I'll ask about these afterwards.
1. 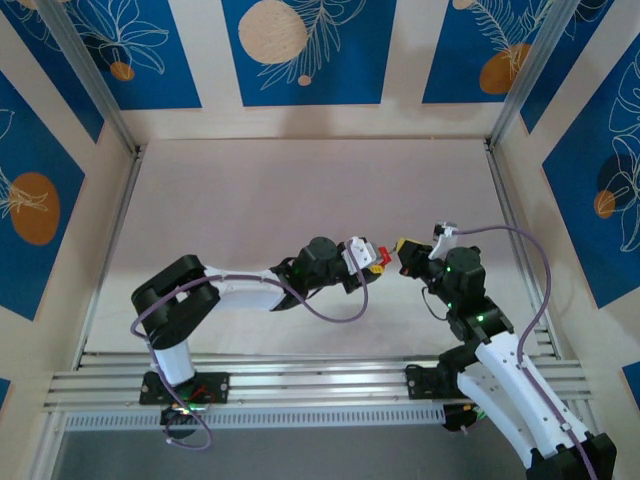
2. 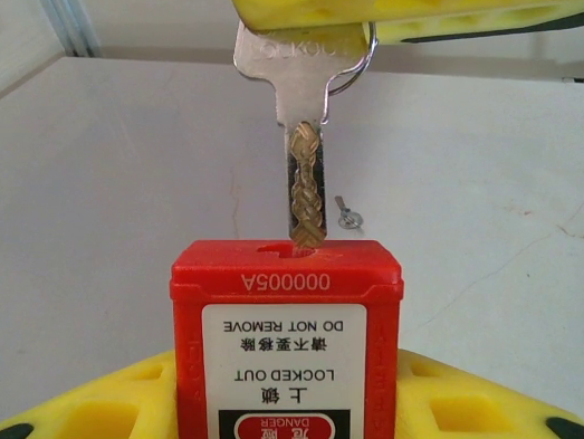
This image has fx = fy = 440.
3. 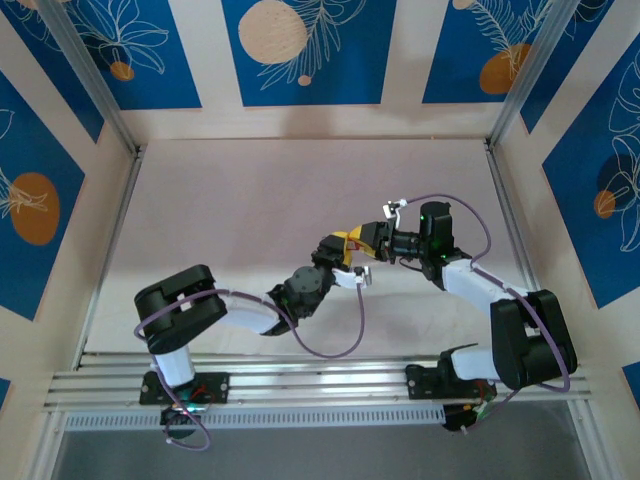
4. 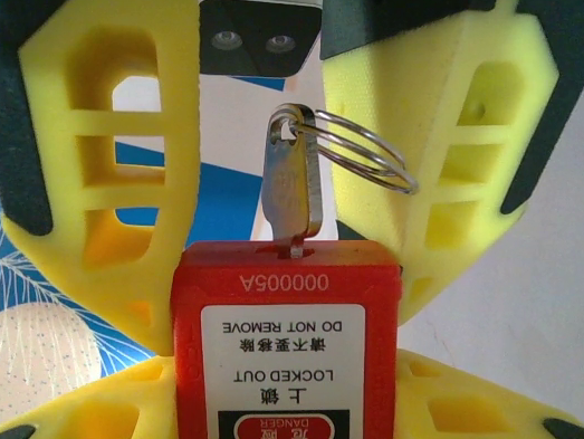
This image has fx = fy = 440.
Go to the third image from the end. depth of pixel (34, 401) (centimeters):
24.4
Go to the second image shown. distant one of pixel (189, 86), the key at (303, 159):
pixel (189, 86)
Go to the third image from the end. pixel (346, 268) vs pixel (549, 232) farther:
pixel (549, 232)
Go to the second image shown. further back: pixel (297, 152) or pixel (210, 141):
pixel (210, 141)
